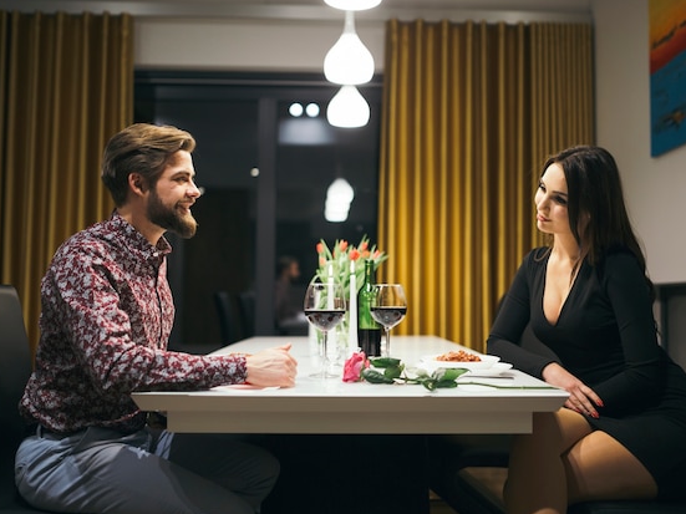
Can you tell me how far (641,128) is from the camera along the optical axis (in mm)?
3941

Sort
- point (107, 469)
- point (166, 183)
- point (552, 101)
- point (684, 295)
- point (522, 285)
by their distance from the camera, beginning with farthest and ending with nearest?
point (552, 101), point (684, 295), point (522, 285), point (166, 183), point (107, 469)

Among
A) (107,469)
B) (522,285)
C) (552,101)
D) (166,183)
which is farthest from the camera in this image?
(552,101)

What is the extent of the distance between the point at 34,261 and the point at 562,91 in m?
3.21

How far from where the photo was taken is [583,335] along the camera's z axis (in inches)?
76.4

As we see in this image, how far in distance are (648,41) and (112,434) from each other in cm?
331

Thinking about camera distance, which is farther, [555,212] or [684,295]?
[684,295]

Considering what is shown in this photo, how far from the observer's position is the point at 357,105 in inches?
130

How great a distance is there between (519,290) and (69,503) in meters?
1.34

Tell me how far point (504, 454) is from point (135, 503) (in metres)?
1.15

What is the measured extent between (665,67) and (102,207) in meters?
3.05

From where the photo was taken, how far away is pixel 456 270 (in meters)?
4.56

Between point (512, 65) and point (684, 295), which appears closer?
point (684, 295)

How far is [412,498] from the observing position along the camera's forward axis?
6.21ft

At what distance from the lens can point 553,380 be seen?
6.10 ft

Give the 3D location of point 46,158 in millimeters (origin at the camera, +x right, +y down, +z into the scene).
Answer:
(-1690, -561, 4507)

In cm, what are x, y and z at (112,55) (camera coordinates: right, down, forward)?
(-134, -117, 458)

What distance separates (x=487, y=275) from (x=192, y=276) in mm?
2276

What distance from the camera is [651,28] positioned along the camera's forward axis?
12.1 ft

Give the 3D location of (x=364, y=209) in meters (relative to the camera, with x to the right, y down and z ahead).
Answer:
(0.14, -0.32, 5.26)

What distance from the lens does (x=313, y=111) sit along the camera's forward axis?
5.07 meters

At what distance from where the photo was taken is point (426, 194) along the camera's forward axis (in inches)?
181

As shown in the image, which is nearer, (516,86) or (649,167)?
(649,167)
